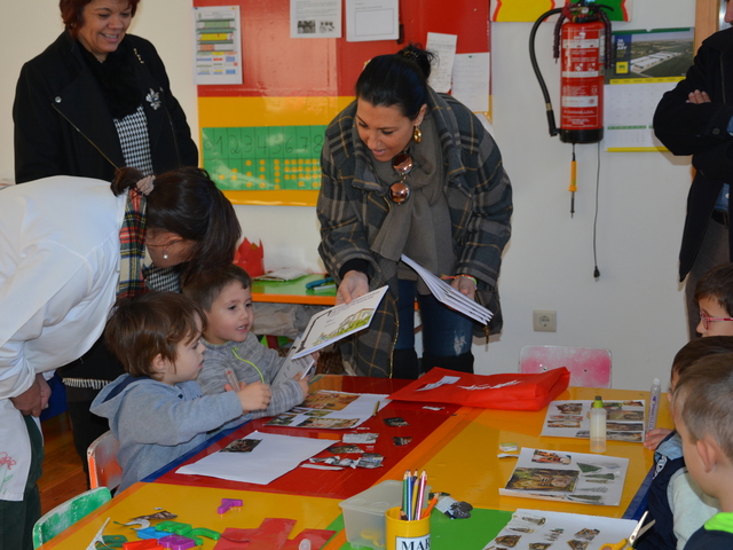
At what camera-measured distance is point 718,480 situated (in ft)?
3.98

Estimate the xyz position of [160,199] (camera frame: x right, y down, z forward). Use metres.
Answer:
(-0.45, -0.16, 1.80)

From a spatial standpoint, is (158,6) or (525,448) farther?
(158,6)

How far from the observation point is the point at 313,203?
4121mm

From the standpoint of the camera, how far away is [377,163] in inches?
99.9

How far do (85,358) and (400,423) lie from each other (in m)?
0.94

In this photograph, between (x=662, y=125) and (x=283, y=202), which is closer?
(x=662, y=125)

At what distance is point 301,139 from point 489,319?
1845mm

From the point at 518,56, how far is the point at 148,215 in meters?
2.41

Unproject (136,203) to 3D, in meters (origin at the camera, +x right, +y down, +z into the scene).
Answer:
(-0.50, -0.16, 1.80)

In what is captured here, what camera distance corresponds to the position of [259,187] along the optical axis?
4.18m

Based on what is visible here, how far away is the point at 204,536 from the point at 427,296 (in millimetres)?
1294

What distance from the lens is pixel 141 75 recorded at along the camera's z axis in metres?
2.63

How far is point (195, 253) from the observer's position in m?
1.87

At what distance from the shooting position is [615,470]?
170cm

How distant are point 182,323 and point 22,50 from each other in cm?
308

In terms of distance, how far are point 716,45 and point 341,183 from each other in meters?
1.28

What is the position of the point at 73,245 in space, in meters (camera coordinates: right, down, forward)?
(-0.60, -0.06, 1.68)

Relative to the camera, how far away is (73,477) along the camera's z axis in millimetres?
3526

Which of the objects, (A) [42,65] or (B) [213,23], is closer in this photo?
(A) [42,65]

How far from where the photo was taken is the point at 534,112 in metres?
3.77

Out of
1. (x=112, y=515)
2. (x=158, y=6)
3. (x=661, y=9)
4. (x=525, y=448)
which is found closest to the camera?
(x=112, y=515)

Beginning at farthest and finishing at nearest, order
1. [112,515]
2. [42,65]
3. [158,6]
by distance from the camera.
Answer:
[158,6], [42,65], [112,515]
